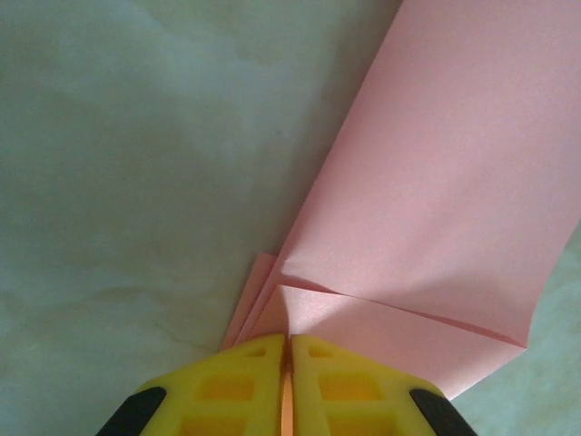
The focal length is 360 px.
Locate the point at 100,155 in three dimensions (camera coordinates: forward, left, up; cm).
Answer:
(7.1, 3.7, 1.3)

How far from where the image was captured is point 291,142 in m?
0.084

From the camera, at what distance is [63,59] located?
6.6 centimetres

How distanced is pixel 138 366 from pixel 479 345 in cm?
10.1

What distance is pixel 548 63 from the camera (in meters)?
0.095

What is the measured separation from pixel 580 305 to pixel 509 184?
0.231 ft

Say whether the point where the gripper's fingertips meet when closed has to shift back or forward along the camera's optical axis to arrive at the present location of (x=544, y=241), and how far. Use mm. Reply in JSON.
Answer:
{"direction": "forward", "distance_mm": 21}

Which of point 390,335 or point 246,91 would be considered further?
point 390,335

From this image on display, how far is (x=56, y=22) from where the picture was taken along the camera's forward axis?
65 mm

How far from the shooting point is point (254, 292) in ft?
0.288

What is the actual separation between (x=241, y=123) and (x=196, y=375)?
0.053 metres

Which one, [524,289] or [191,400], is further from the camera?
[524,289]

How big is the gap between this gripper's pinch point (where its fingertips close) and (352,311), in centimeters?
2.0

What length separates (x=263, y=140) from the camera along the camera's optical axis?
0.082 meters

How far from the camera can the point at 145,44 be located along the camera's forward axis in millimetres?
70

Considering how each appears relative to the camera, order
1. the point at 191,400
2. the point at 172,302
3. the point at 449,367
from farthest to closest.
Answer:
the point at 449,367 > the point at 172,302 > the point at 191,400

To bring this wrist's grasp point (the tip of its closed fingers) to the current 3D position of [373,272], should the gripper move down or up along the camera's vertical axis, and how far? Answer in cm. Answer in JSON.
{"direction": "up", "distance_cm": 2.1}

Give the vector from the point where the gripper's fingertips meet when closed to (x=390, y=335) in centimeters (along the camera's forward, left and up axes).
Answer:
(0.9, -3.0, 0.1)

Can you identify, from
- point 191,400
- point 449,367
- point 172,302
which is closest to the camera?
point 191,400

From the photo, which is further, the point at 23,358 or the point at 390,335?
the point at 390,335

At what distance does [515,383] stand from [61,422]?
5.76 inches

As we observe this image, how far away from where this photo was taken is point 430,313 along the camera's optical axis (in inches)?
4.15

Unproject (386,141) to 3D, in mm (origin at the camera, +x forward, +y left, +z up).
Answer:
(87, -25, 20)

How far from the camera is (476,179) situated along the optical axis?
3.87 inches

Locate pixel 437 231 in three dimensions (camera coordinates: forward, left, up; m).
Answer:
(0.098, -0.042, -0.003)

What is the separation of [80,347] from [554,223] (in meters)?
0.140
